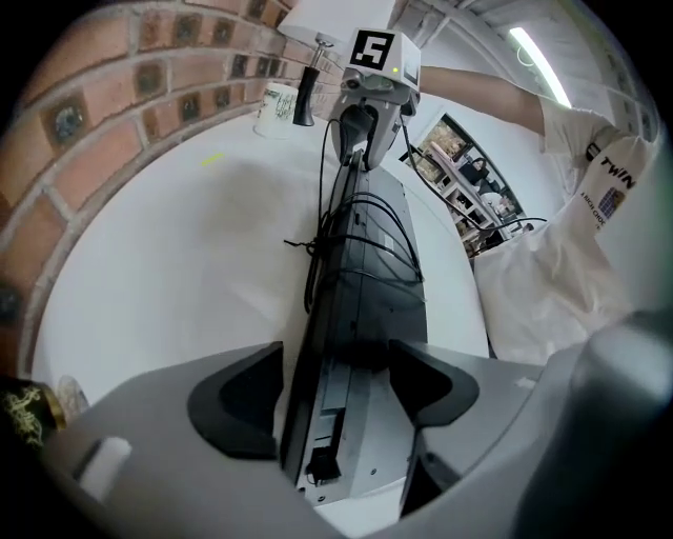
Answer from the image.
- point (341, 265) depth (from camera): 10.5 cm
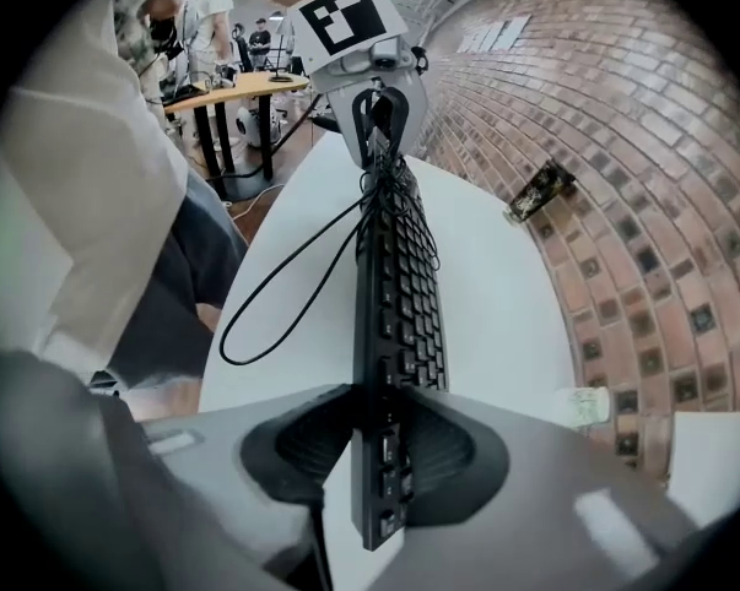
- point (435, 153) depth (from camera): 117.3 cm
